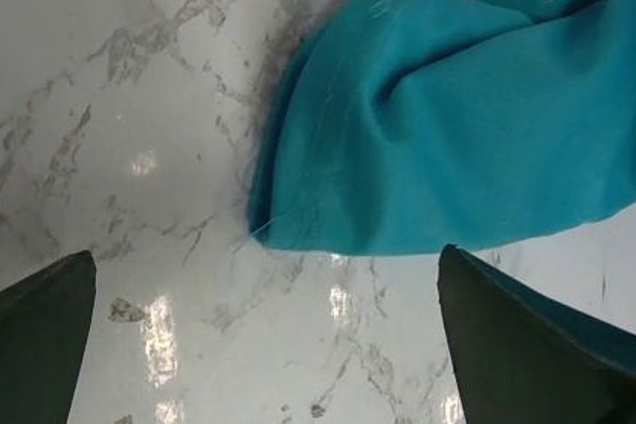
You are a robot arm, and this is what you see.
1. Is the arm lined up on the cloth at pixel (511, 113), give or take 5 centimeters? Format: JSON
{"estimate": false}
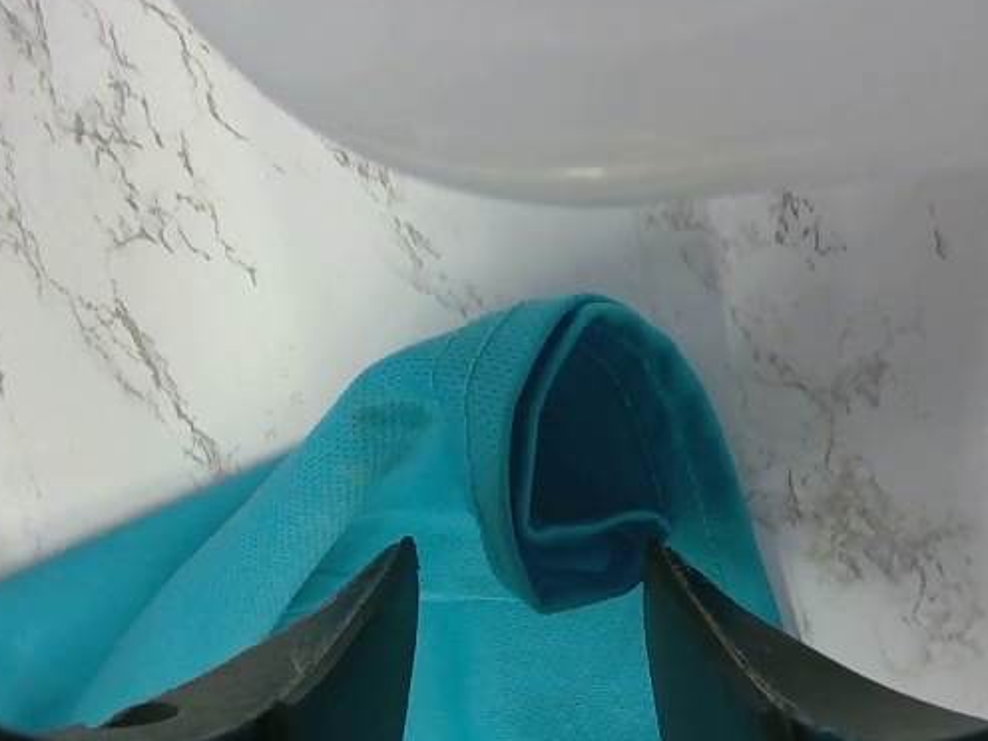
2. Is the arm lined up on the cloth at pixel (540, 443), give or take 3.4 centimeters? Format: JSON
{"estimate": true}
